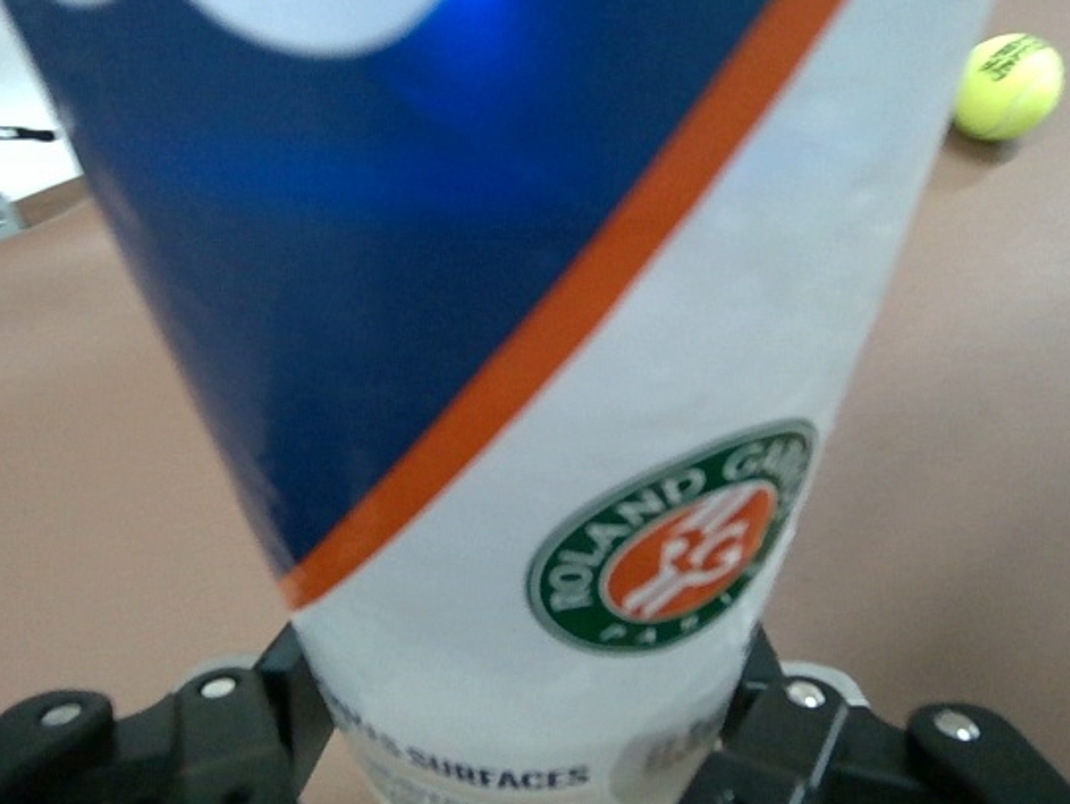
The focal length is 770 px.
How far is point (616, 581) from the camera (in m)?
0.081
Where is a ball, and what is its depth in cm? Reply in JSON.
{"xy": [1013, 78], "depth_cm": 45.5}
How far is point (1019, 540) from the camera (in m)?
0.360
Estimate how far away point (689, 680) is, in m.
0.099
